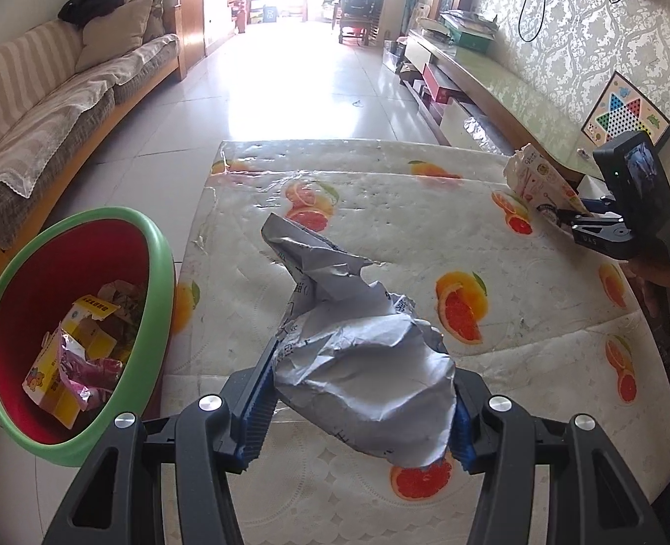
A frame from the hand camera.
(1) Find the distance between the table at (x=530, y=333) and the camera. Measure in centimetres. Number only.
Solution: 22.5
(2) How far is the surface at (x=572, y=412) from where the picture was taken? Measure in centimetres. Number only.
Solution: 17.9
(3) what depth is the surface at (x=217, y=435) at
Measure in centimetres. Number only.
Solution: 6.9
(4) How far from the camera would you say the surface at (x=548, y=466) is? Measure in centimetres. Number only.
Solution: 15.2
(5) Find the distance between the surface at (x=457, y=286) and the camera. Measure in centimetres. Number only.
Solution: 25.0
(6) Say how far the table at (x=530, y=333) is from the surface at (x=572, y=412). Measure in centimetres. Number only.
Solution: 8.5
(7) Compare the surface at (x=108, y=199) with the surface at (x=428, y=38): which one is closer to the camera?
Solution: surface at (x=108, y=199)
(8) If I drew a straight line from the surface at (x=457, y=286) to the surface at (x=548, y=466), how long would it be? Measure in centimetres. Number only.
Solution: 17.5
